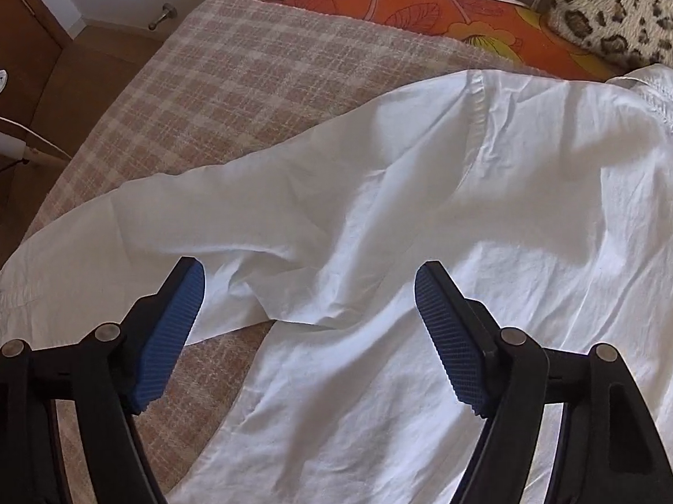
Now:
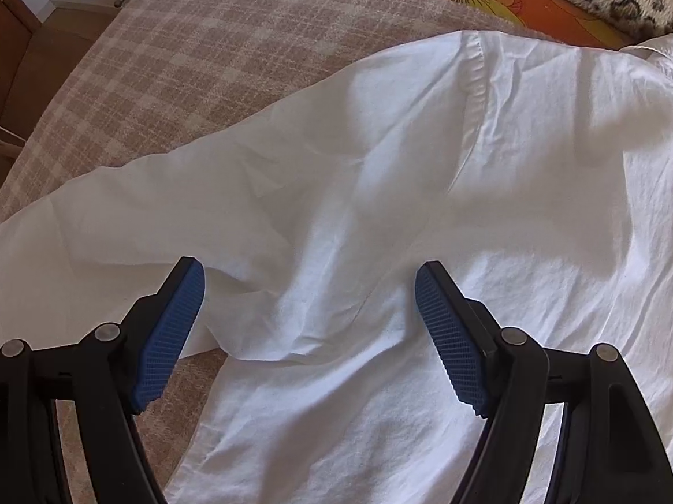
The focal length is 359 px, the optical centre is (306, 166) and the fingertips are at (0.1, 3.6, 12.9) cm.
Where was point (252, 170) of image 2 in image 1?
[295, 179]
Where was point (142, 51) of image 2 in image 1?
[193, 76]
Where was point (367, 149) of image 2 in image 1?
[389, 163]
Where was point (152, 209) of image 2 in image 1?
[212, 209]
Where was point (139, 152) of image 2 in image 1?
[195, 162]
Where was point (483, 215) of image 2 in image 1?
[480, 215]
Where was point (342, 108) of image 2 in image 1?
[368, 132]
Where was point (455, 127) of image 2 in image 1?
[459, 148]
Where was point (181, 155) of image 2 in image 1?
[235, 166]
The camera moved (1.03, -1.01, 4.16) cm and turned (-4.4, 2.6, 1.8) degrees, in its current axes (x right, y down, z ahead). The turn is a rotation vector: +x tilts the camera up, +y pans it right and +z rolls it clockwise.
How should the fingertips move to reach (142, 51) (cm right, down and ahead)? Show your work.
In image 1: (193, 76)
Lens distortion: too large to triangulate
Depth by eye ≈ 24.4 cm
Right of the camera ≈ -12.6 cm
Down from the camera ≈ -8.8 cm
From the fingertips = (right, down, depth) − fingertips = (-12.6, -8.8, 24.4) − (0.1, 3.6, 12.9) = (-12.7, -12.4, 11.5) cm
Between the fingers? no
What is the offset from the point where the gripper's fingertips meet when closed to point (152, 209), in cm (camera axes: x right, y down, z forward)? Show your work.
In image 1: (212, 209)
Lens distortion: too large to triangulate
Depth by eye ≈ 16.2 cm
Right of the camera ≈ -7.5 cm
Down from the camera ≈ 2.1 cm
From the fingertips = (right, down, depth) − fingertips = (-7.5, 2.1, 16.2) − (0.1, 3.6, 12.9) = (-7.6, -1.5, 3.3) cm
Between the fingers? no
